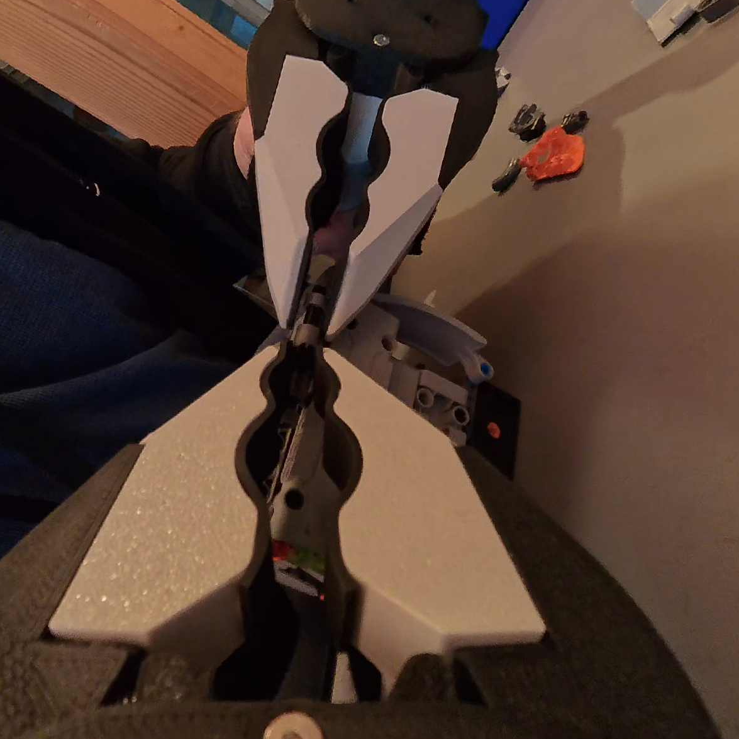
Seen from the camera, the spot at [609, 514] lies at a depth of 6.7 inches.
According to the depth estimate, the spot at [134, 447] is 3.4 inches from the camera.
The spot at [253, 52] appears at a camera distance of 7.2 inches.
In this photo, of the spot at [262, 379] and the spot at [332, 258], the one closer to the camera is the spot at [262, 379].
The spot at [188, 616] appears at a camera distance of 2.4 inches.
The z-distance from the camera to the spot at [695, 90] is 9.5 inches.
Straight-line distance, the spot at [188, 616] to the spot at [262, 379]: 2.3 inches.
